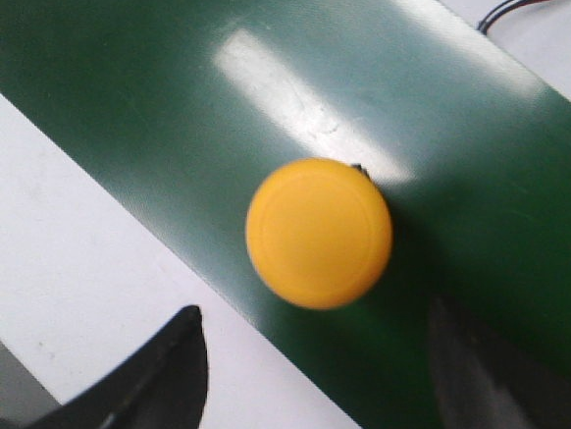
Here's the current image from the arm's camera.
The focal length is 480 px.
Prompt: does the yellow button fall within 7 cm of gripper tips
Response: Yes

